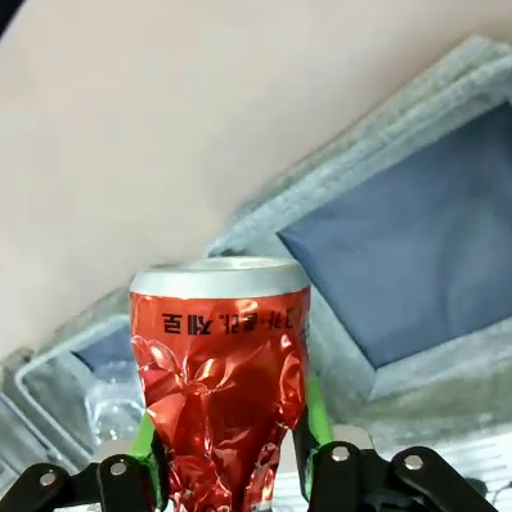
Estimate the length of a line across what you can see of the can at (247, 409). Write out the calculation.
True span ≈ 4.2 cm
Endpoints: (147, 409), (302, 409)
Span in pixels = 302 - 147 = 155 px
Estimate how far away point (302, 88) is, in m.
0.312
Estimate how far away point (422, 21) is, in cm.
25.0
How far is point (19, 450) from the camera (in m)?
0.850
